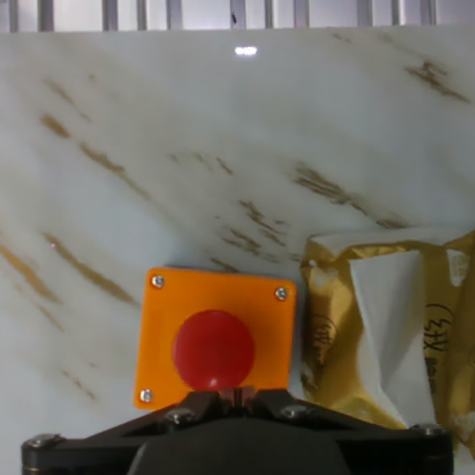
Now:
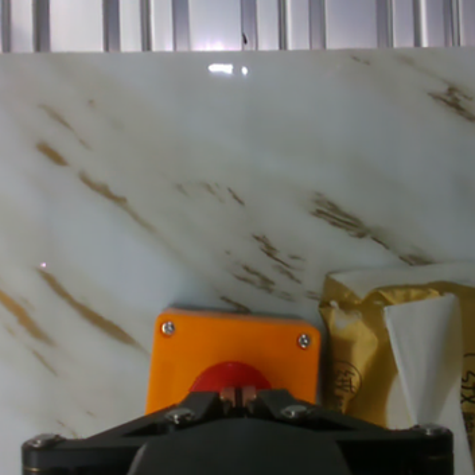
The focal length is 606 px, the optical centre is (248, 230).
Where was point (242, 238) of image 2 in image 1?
[230, 204]
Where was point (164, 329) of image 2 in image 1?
[154, 281]
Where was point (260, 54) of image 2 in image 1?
[248, 32]
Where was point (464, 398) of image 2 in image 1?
[427, 345]
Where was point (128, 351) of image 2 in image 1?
[126, 308]
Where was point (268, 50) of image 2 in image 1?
[255, 28]
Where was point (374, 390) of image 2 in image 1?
[348, 341]
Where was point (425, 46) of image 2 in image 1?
[403, 24]
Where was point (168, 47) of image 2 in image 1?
[163, 27]
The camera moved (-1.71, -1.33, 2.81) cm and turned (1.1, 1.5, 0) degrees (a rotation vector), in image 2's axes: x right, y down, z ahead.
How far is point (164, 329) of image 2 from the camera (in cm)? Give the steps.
Match in image 1: (154, 281)
Lens distortion: small
Corrected for the turn = (154, 281) rotated by (-1.1, -1.5, 0) degrees = (137, 293)
Disparity in y = 293 - 329 = -36 px
Pixels from centre = 293 - 230 = 63 px
Depth = (focal length * move down - pixels from centre * move ahead) / disparity = (606 * (-1.33) - 63 * 2.81) / (-36) = (-805.98 - 177.03) / (-36) = -983.01 / (-36) = 27.3 cm
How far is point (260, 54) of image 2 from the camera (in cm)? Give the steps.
Match in image 1: (248, 32)
Lens distortion: small
Corrected for the turn = (248, 32) rotated by (-1.1, -1.5, 0) degrees = (232, 45)
Disparity in x = 232 - 260 = -28 px
Pixels from centre = 232 - 248 = -16 px
Depth = (focal length * move right - pixels from centre * move ahead) / disparity = (606 * (-1.71) - (-16) * 2.81) / (-28) = (-1036.26 - (-44.96)) / (-28) = -991.3 / (-28) = 35.4 cm
